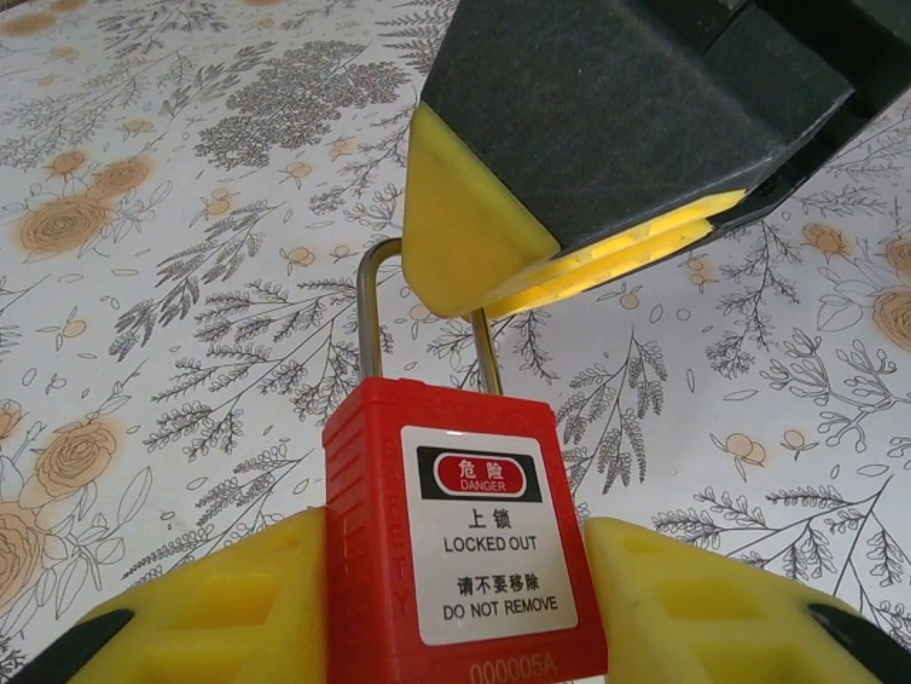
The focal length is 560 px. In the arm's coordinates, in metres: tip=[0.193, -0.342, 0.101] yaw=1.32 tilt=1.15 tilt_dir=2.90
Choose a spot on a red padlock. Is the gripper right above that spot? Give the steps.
Red padlock: pixel (463, 549)
Spot straight below the gripper: (471, 546)
Error right in the image: about -0.002 m
Error up in the image: about -0.006 m
Image right, in the arm's axes = (cos(yaw), sin(yaw)) = (cos(1.32), sin(1.32)) = (0.248, 0.969)
Image up, in the arm's axes = (-sin(yaw), cos(yaw)) = (-0.969, 0.248)
Move = error right * image right + error up * image up = -0.002 * (0.248, 0.969) + (-0.006) * (-0.969, 0.248) = (0.005, -0.003) m
Target = tip + move = (0.193, -0.342) + (0.005, -0.003) = (0.198, -0.345) m
Distance to move = sqrt(0.005^2 + (-0.003)^2) = 0.006 m
Lined up (within 0.02 m)? 0.006 < 0.02, so yes
